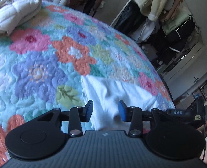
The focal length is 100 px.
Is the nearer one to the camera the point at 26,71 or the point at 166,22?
the point at 26,71

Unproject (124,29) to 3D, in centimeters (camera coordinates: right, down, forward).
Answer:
(27.0, -68.1, 114.6)

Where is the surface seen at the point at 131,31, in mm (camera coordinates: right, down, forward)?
(384, -705, 1233)

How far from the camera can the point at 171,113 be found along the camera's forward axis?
200 millimetres

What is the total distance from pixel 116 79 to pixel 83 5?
3.281 feet

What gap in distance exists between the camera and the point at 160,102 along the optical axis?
0.490 metres

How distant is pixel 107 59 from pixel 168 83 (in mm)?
3227

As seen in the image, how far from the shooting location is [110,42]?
1.961 feet

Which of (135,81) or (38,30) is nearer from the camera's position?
(38,30)

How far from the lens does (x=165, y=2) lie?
2.272ft

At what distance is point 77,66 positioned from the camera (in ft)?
1.008

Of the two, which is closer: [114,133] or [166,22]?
[114,133]

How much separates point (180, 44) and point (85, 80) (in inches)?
61.95

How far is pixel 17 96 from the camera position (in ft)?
0.504

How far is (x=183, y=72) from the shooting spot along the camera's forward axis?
245.2 cm

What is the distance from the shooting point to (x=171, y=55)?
1421 millimetres

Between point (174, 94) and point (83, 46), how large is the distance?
10.288ft
